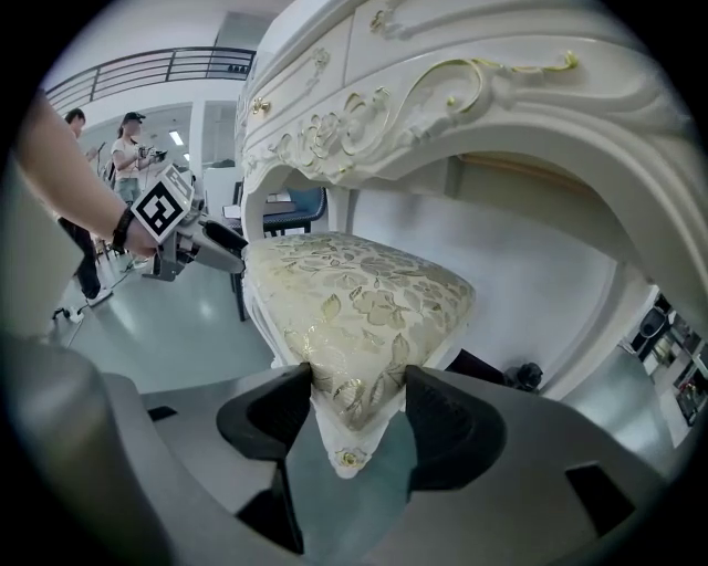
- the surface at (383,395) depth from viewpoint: 8.5 cm
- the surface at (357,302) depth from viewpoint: 11.5 cm
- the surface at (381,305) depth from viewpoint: 11.4 cm
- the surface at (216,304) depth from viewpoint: 72.4 cm
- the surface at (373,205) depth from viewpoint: 60.7 cm
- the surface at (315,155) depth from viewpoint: 13.3 cm
